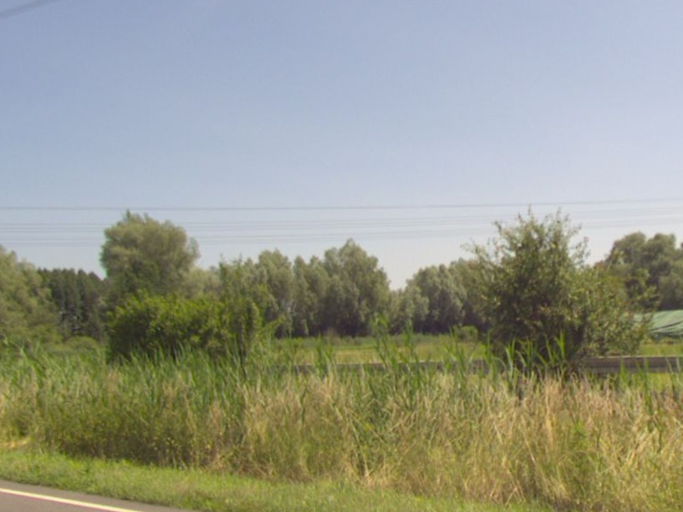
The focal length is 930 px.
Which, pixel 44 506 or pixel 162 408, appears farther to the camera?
pixel 162 408

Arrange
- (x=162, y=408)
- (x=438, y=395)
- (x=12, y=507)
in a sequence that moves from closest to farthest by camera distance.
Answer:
(x=12, y=507) → (x=438, y=395) → (x=162, y=408)

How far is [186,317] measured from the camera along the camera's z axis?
27.5 meters

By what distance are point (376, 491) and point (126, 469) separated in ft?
13.7

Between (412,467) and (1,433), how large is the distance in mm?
10463

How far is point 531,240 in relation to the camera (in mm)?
18566

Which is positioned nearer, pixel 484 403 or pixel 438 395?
pixel 484 403

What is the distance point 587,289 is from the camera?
1808 centimetres

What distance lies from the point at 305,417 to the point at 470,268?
341 inches

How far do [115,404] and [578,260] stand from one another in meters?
9.82

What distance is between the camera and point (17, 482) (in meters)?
11.9

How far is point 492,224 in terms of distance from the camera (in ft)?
64.1

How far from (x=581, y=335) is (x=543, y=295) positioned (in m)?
1.20

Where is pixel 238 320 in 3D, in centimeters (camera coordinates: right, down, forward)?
(-282, 174, 2590)

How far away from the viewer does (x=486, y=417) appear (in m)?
11.4

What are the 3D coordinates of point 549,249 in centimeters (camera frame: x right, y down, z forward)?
(432, -14, 1906)

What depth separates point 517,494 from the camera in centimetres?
874

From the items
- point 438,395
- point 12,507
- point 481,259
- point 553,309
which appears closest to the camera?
point 12,507

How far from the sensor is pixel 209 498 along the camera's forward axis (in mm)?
9533

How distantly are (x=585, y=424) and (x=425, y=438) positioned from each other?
2631 millimetres

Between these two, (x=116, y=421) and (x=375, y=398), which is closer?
(x=375, y=398)

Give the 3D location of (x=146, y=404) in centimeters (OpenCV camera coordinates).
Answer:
(-296, 222, 1437)

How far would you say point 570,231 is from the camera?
1840cm
